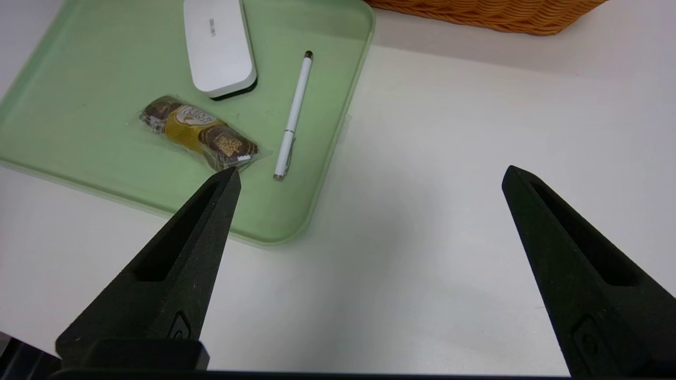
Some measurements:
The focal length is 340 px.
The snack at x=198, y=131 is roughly 3.8 cm across.
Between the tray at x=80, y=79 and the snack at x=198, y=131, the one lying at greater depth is the tray.
